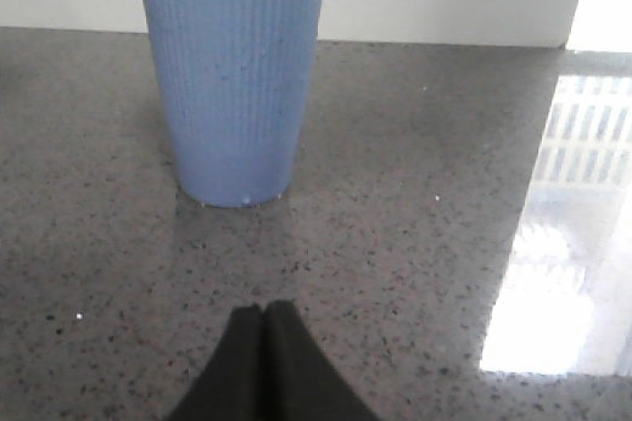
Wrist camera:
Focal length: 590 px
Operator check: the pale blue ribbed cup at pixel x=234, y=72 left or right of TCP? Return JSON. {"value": "left"}
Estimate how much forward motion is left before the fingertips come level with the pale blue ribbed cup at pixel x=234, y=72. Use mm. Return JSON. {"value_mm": 142}
